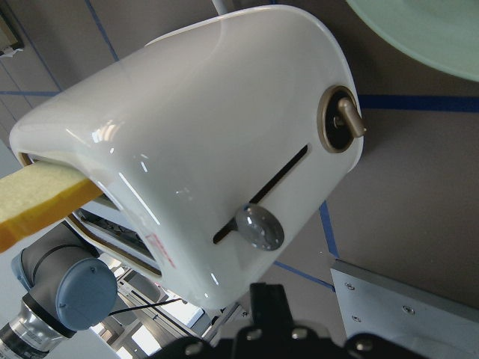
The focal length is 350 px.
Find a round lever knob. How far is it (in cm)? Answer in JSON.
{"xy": [258, 226], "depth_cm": 14.0}
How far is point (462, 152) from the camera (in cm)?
21.1
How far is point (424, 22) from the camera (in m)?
0.17
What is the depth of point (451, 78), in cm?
18.9
